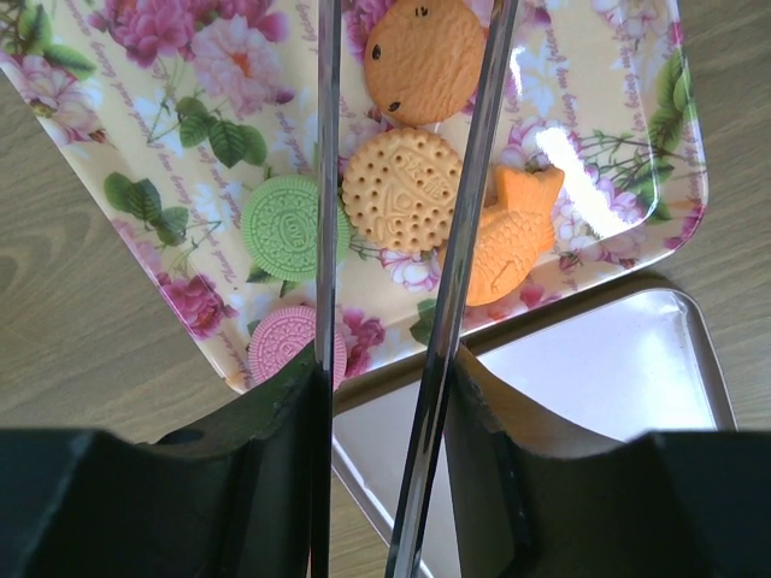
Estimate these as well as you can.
The sideways direction that takes the gripper away from the pink cookie at (284,331) is right.
Horizontal move in the image needed to bring the beige waffle round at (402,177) to the green cookie at (280,217): left.
the location of the floral tray at (175,102) relative to the pink cookie at (284,331), in camera left/right, up/down, forward/back: 3.5 cm left, 8.9 cm up and 2.9 cm back
Sliding the beige waffle round over to the pink cookie at (284,331) would move it in the image in this vertical direction: down.
The answer for where the pink cookie at (284,331) is vertically in the image relative to the green cookie at (280,217) is down.
